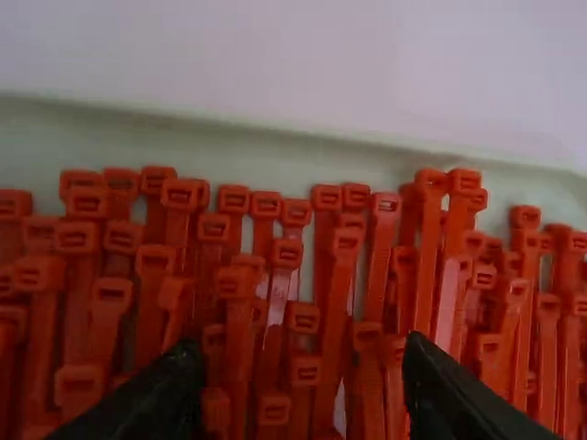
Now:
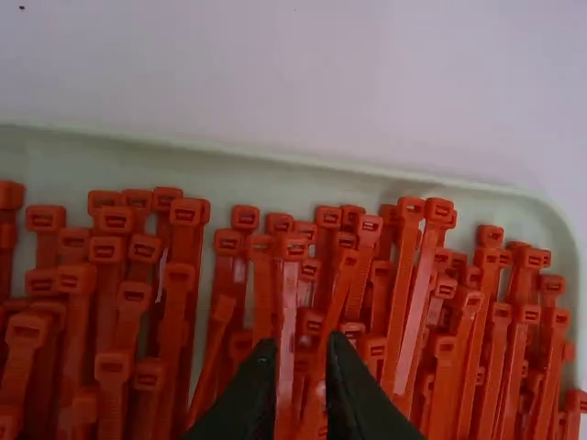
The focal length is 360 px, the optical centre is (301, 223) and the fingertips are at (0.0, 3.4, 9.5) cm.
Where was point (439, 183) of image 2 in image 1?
[462, 156]
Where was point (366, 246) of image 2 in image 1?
[384, 229]
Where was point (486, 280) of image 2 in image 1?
[528, 267]
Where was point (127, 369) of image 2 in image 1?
[98, 387]
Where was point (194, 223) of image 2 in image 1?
[191, 206]
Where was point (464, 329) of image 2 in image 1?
[510, 325]
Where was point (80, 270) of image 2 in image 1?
[42, 263]
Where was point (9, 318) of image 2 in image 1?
out of view
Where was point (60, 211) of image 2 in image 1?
[25, 196]
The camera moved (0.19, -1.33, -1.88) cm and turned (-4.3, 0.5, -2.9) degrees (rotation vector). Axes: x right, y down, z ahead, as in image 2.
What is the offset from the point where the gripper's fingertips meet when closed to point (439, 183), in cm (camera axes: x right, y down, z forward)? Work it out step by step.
Match in image 1: (462, 156)
Lens distortion: small
Without the rotation = (462, 156) rotated by (4.3, -0.5, 2.9) degrees = (465, 136)
Shift in y = 136 − 183 = -47 px
Pixels from centre = 136 − 223 = -87 px
Depth = (focal length × move down − pixels from centre × move ahead) ÷ shift = (360 × (-1.33) − (-87) × (-1.88)) ÷ (-47) = (-478.8 − 163.56) ÷ (-47) = -642.36 ÷ (-47) = 13.7 cm
Right of the camera = (x − centre x) × depth ÷ focal length = (439 − 301) × 13.7 ÷ 360 = 5.3 cm
Down from the camera = (y − centre y) × depth ÷ focal length = (183 − 223) × 13.7 ÷ 360 = -1.5 cm
Offset = (right, down, depth) − fingertips = (5.3, -1.5, 13.7) − (0.0, 3.4, 9.5) = (5.3, -4.9, 4.2) cm
Would the fingertips close on that exact spot? no
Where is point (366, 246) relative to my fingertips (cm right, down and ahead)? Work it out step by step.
Match in image 1: (384, 229)
Lens distortion: small
Without the rotation = (384, 229) rotated by (4.3, -0.5, 2.9) degrees = (381, 206)
Shift in y = 206 − 246 = -40 px
Pixels from centre = 206 − 223 = -17 px
Depth = (focal length × move down − pixels from centre × move ahead) ÷ shift = (360 × (-1.33) − (-17) × (-1.88)) ÷ (-40) = (-478.8 − 31.96) ÷ (-40) = -510.76 ÷ (-40) = 12.8 cm
Right of the camera = (x − centre x) × depth ÷ focal length = (366 − 301) × 12.8 ÷ 360 = 2.3 cm
Down from the camera = (y − centre y) × depth ÷ focal length = (246 − 223) × 12.8 ÷ 360 = 0.8 cm
Offset = (right, down, depth) − fingertips = (2.3, 0.8, 12.8) − (0.0, 3.4, 9.5) = (2.3, -2.6, 3.3) cm
Would the fingertips close on that exact spot? no
